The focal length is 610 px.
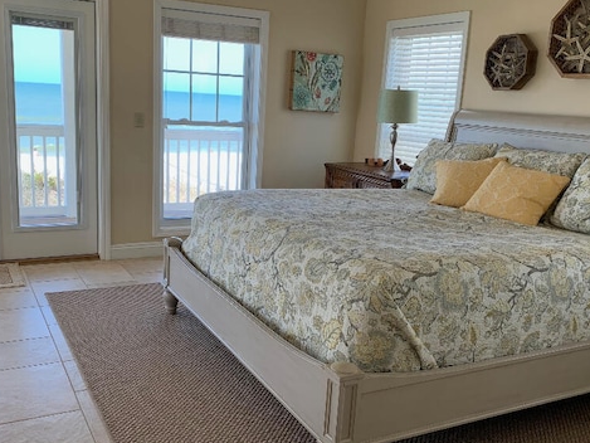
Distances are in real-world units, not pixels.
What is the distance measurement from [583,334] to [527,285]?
18.0 inches

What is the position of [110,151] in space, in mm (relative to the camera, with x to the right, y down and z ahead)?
(-1453, -547, 4797)

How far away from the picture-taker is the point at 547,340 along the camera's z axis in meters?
2.53

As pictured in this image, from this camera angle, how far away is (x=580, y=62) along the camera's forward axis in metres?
3.72

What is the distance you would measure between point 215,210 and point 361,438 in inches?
64.0

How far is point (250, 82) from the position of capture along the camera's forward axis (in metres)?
5.33

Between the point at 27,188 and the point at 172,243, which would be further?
the point at 27,188

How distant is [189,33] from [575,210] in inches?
128

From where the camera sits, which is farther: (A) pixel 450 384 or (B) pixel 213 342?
(B) pixel 213 342

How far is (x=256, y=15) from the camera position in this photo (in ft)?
16.8

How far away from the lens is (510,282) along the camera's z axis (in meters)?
2.38

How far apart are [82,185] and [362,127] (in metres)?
2.56

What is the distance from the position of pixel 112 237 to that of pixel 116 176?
1.63 ft

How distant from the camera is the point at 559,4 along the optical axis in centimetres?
390

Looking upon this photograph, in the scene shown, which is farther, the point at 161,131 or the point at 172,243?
the point at 161,131

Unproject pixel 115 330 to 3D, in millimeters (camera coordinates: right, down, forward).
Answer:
(-1052, 637, 3539)

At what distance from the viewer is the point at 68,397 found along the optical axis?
9.04ft

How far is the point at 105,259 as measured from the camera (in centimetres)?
495

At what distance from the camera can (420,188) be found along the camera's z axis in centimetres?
417

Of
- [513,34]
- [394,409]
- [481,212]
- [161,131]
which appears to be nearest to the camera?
[394,409]

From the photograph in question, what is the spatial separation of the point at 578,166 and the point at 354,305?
6.38 ft

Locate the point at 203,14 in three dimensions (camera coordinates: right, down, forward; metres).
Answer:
(-0.74, -1.67, 4.97)

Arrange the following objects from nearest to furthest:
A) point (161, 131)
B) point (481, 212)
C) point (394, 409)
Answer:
point (394, 409) → point (481, 212) → point (161, 131)
